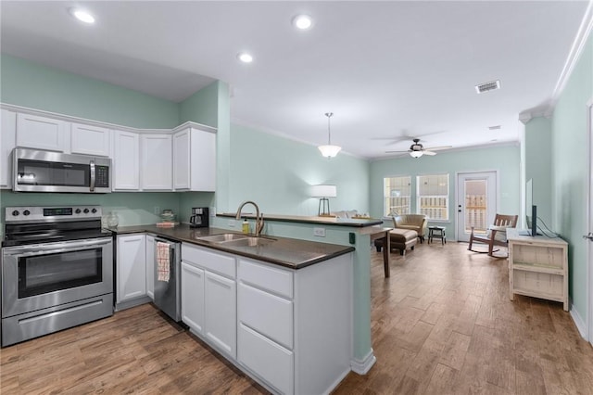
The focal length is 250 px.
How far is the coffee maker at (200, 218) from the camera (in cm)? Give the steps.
Edge pixels: (199, 206), (199, 227)
Actual span: about 27.1 cm
Apparent span = 227 - 206 = 21 px
Distance = focal length * actual span / apparent span = 250 * 27.1 / 21 = 322.6 cm
